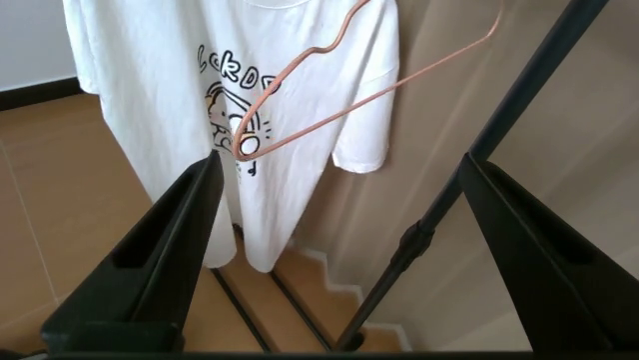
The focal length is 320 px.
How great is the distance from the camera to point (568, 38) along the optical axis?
228 millimetres

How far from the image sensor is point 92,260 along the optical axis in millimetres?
1098

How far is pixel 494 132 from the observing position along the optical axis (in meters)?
0.293

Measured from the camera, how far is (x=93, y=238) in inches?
45.35

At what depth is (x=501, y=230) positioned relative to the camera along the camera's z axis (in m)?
0.117

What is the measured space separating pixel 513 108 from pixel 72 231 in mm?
1399

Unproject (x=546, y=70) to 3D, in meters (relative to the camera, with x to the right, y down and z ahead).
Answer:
(0.179, -0.085, 0.247)

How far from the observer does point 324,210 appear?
113.1cm

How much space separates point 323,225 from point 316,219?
0.037 metres

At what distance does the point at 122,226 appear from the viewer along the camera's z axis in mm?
1208

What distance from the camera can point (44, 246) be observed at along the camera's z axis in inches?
43.16

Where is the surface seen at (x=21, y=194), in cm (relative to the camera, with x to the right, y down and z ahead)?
(-112.8, 5.5, 120.4)

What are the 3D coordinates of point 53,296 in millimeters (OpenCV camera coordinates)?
(-835, 368, 1000)

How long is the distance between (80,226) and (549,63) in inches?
56.30

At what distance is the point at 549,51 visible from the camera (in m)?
0.238
